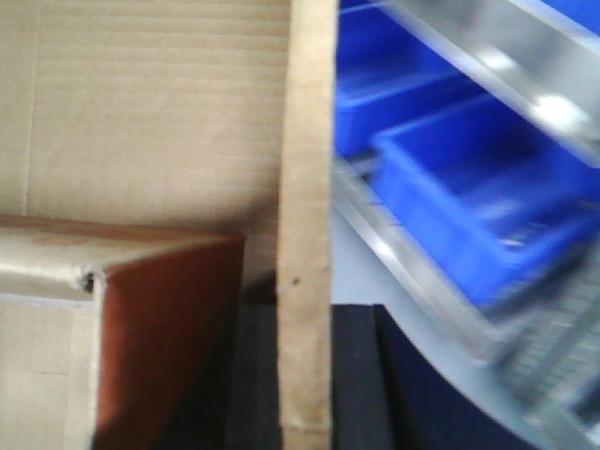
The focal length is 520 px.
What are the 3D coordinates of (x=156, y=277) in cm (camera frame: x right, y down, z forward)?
(-2.9, 1.1, 10.6)

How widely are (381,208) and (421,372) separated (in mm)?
918

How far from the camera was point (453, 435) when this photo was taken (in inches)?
2.73

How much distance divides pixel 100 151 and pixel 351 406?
0.782 ft

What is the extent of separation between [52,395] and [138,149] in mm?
141

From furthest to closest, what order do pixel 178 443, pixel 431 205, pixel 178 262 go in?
pixel 431 205 > pixel 178 262 > pixel 178 443

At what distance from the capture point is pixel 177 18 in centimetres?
27.0

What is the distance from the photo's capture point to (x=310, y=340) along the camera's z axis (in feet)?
0.25

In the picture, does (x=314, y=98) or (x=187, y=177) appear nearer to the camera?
(x=314, y=98)

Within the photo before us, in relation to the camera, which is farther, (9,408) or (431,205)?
(431,205)

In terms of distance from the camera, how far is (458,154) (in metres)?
1.00

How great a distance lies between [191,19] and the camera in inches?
10.53

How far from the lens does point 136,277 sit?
0.332ft

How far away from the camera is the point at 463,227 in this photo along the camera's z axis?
88.5 cm

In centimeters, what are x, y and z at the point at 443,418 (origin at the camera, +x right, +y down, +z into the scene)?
(2.0, 2.7, 7.3)

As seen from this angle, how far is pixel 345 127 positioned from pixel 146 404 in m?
0.91

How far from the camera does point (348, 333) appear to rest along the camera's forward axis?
9.8 cm

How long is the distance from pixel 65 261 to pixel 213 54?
19.0 centimetres

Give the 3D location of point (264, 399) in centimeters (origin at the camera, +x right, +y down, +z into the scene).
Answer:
(-0.6, 2.7, 8.2)

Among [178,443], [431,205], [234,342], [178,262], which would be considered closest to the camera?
[178,443]

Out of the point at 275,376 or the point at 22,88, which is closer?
the point at 275,376

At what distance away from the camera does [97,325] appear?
0.336 feet
